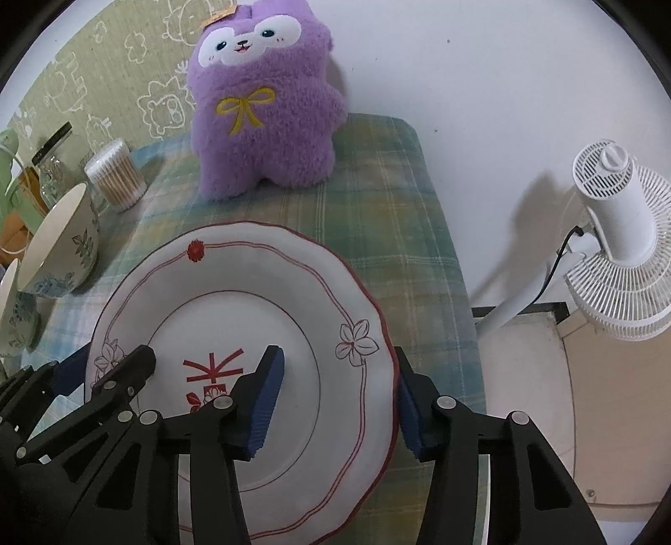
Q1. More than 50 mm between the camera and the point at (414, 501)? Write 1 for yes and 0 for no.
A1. 1

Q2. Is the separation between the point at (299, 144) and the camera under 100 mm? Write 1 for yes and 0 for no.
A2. 0

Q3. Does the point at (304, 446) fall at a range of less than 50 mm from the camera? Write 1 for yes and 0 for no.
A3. 0

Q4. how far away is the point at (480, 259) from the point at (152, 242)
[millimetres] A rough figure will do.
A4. 619

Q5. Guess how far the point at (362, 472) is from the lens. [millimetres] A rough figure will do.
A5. 77

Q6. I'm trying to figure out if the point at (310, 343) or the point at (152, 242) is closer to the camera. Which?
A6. point at (310, 343)

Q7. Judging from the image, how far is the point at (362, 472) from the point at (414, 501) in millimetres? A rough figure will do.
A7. 49

